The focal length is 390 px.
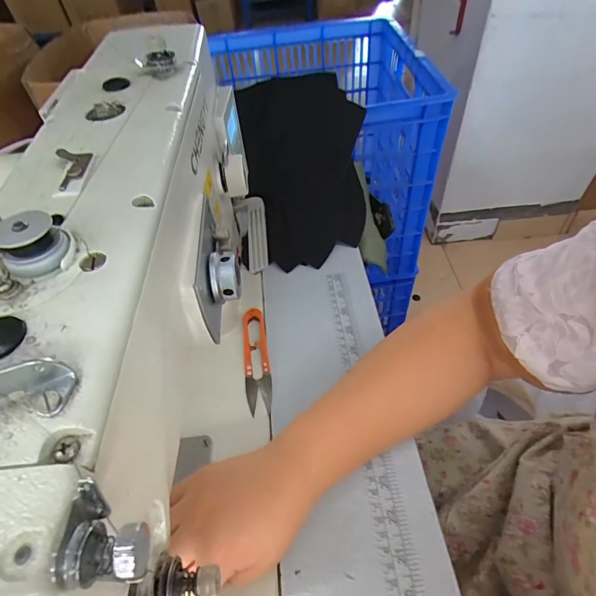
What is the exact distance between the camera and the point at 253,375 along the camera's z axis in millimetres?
390

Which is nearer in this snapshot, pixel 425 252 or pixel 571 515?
pixel 571 515

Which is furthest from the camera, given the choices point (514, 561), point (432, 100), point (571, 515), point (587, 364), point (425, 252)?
point (425, 252)

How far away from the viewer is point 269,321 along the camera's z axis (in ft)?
1.397

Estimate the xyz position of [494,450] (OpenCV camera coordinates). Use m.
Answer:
(0.239, 0.186, 0.476)

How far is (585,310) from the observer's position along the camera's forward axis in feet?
0.818

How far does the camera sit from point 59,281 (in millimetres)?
173

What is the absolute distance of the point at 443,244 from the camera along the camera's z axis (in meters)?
1.582

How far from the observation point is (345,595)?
277mm

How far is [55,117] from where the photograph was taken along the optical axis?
0.281 metres

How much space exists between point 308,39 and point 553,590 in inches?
43.45

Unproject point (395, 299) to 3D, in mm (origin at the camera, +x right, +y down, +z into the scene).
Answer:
(249, 3, 997)

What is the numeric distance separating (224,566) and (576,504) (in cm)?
24.8

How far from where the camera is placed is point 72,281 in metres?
0.173

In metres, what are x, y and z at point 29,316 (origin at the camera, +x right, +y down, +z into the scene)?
(-0.111, 0.008, 0.161)

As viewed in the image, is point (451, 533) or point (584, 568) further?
point (451, 533)

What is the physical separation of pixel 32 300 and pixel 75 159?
0.357ft

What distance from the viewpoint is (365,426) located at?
0.297 m

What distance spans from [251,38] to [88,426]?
1063 mm

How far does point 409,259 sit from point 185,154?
70.4 cm

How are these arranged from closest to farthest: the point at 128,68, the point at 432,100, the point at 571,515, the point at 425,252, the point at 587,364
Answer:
the point at 587,364 < the point at 571,515 < the point at 128,68 < the point at 432,100 < the point at 425,252

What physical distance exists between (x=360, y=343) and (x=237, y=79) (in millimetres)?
825

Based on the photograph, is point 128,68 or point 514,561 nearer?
point 128,68
